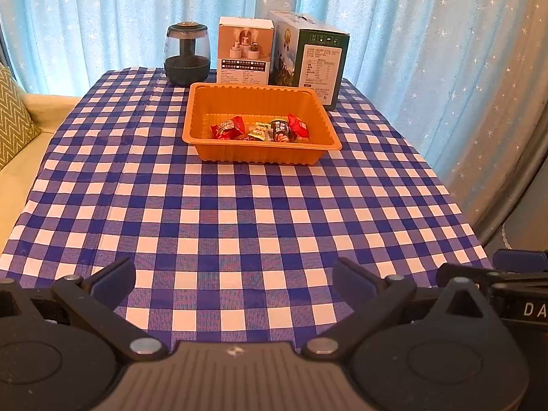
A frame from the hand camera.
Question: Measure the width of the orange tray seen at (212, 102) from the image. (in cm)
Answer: 27.4 cm

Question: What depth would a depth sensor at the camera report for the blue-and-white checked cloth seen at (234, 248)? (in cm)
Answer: 40.8 cm

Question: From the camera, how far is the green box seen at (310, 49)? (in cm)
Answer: 61.4 cm

